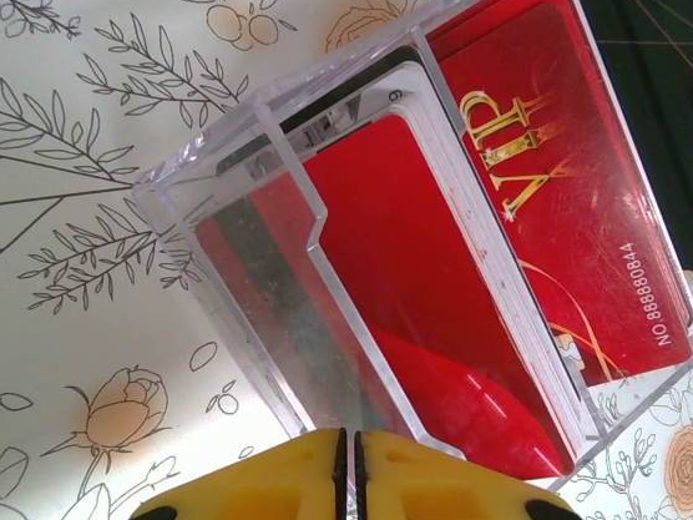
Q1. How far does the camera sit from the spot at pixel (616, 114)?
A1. Looks like 3.9 inches.

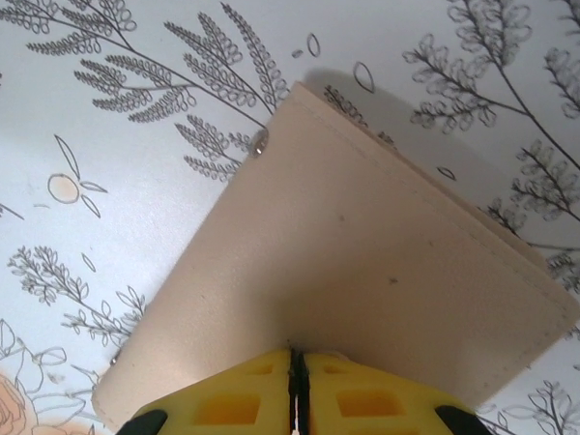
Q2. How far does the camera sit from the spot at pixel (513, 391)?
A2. Looks like 4.1 inches.

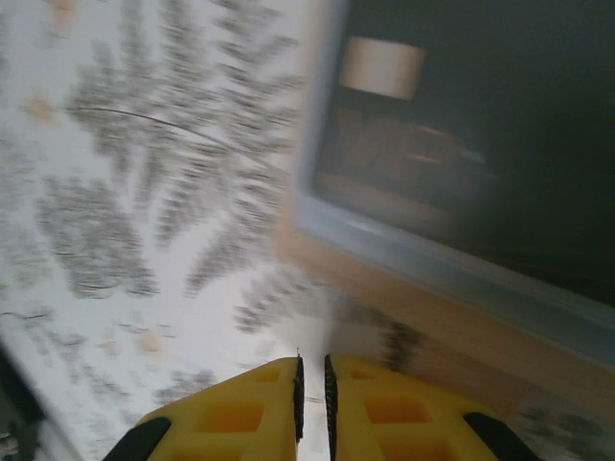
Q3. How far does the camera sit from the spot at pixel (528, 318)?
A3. Looks like 2.8 inches.

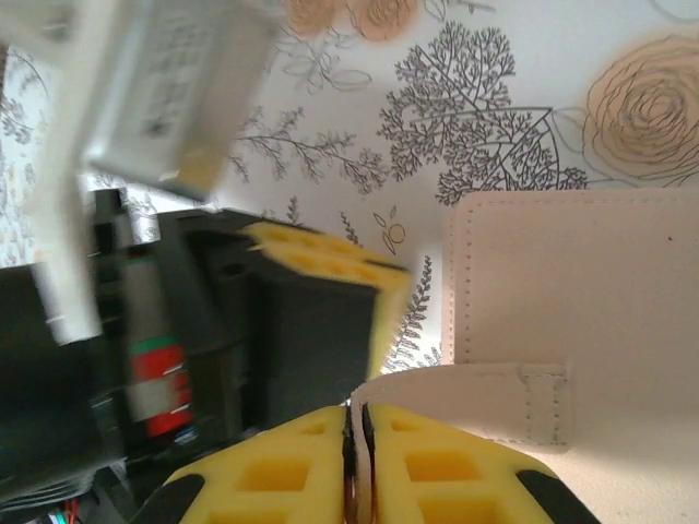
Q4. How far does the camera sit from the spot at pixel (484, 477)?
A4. Looks like 2.4 inches.

